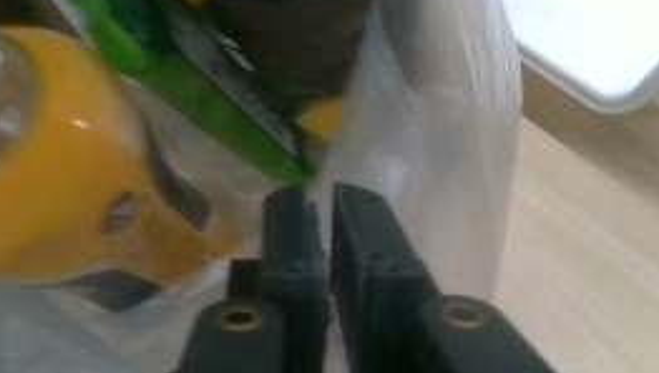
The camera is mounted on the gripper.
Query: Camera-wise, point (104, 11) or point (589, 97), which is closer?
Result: point (104, 11)
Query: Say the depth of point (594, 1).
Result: 0.267m
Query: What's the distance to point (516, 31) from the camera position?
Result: 0.264m
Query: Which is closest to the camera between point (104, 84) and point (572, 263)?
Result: point (104, 84)
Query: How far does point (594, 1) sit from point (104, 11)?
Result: 0.230m
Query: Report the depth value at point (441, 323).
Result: 0.071m
